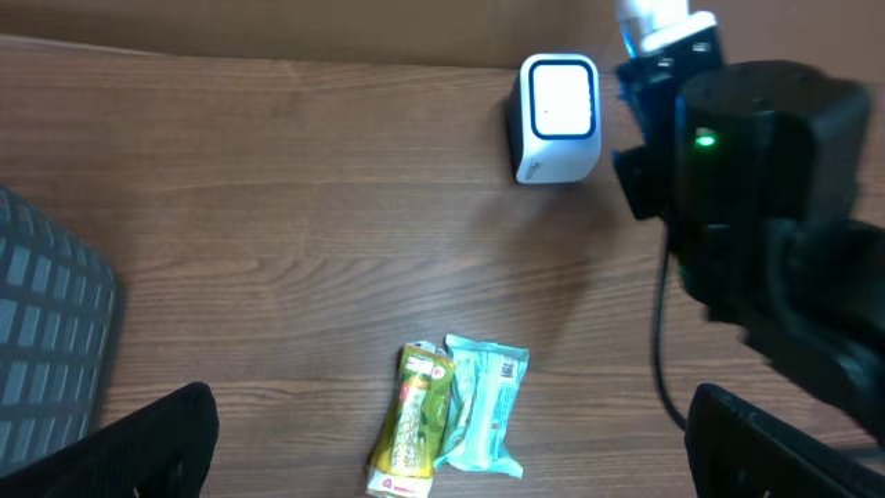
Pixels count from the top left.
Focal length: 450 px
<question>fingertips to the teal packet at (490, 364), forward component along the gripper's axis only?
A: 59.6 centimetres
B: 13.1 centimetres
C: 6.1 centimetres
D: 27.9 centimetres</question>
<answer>D</answer>
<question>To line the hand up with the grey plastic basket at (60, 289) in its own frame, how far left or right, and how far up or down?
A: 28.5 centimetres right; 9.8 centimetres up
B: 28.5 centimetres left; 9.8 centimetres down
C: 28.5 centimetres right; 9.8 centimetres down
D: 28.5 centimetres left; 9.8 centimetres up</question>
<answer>B</answer>
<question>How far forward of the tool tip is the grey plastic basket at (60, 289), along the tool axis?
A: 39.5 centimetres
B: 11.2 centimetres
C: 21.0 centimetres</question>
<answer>C</answer>
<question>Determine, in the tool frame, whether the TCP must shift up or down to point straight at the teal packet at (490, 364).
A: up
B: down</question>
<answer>B</answer>
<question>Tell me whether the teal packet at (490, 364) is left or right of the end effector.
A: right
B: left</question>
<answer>A</answer>
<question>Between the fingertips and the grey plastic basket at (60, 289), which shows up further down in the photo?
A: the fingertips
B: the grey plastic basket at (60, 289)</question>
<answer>A</answer>
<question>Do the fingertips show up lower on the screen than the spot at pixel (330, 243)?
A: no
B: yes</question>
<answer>B</answer>
